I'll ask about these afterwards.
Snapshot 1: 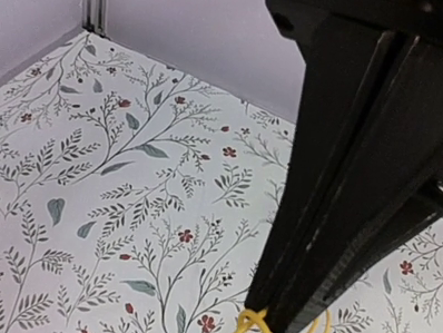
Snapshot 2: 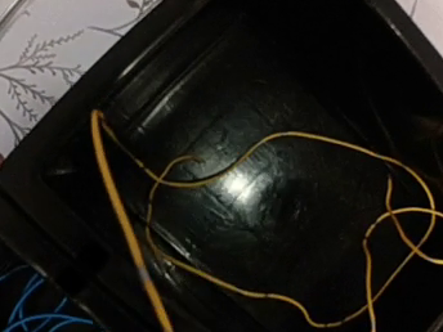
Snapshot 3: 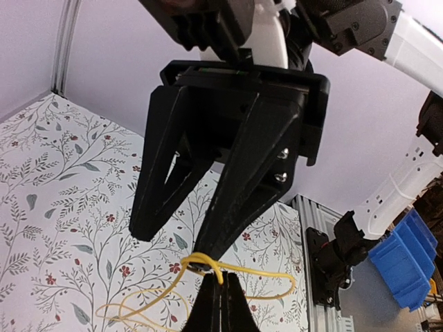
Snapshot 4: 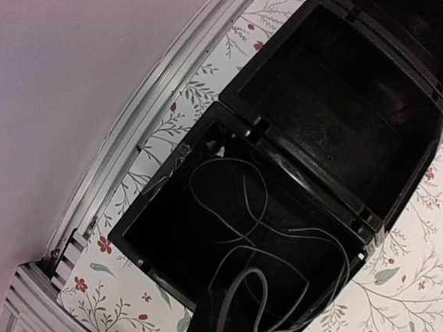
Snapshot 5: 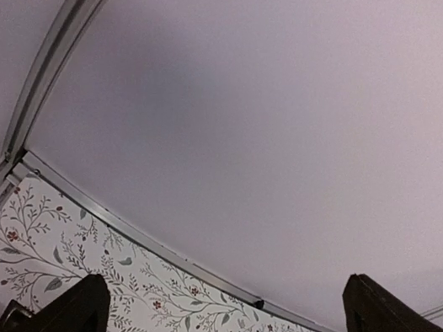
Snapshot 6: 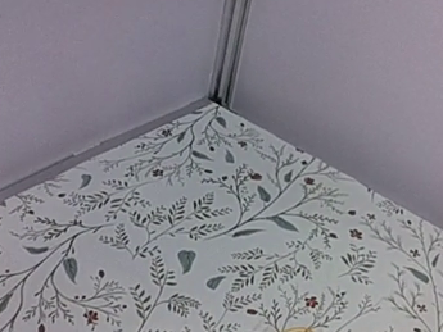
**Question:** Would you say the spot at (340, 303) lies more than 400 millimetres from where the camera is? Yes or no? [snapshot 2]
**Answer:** No

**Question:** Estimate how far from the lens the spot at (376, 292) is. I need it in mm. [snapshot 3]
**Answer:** Its depth is about 451 millimetres.

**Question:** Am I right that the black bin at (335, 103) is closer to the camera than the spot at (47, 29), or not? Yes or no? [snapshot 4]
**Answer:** No

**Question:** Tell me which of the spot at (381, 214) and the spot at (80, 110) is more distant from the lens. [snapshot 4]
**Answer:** The spot at (80, 110).

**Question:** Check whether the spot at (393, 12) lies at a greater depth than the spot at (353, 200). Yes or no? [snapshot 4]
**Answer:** Yes

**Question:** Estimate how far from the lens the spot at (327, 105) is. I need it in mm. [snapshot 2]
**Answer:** Close to 197 millimetres.

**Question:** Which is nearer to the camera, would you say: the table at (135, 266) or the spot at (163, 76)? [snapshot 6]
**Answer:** The table at (135, 266) is closer to the camera.

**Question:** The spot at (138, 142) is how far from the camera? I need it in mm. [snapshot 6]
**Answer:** Estimated at 593 millimetres.

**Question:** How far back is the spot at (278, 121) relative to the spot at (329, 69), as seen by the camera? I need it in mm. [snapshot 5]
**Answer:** Close to 51 millimetres.

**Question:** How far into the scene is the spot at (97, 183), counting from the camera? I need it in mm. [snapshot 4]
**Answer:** Somewhere near 273 millimetres.

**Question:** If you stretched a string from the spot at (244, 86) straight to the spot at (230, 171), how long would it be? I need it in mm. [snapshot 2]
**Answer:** approx 38 millimetres

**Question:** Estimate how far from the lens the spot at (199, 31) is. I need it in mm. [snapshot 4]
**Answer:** 296 millimetres.

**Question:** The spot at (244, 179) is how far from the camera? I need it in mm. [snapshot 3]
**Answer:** Approximately 93 millimetres.

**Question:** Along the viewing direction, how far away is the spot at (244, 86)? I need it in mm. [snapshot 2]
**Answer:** Roughly 191 millimetres from the viewpoint.

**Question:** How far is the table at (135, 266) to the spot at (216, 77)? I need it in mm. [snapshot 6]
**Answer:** About 414 millimetres, straight-line.

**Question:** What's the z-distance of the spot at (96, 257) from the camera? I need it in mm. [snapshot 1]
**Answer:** Roughly 335 millimetres.

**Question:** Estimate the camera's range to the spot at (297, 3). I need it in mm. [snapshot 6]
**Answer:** The spot at (297, 3) sits about 614 millimetres away.

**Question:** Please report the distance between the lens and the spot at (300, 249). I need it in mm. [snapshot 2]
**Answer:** 196 millimetres from the camera.

